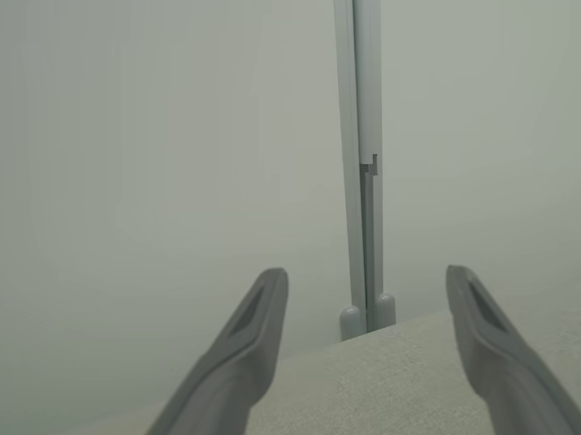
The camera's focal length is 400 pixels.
[request] Range to the spot at pixel (525, 375)? Reply in plain English.
[reply] Depth: 62 millimetres.
[request] What's the straight distance from the spot at pixel (413, 277) over to the spot at pixel (278, 77)? Reply in plain English.
[reply] That's roughly 429 millimetres.
[request] Given the spot at pixel (353, 72) and the spot at pixel (413, 277), return the one closer to the camera. Reply in plain English.
[reply] That's the spot at pixel (353, 72).
[request] What depth does the camera see the spot at pixel (119, 254) at? Reply in plain English.
[reply] I'd say 565 millimetres.
[request] What's the camera depth reading for the spot at pixel (242, 58)? Reply in plain English.
[reply] The camera is 552 millimetres from the spot at pixel (242, 58).
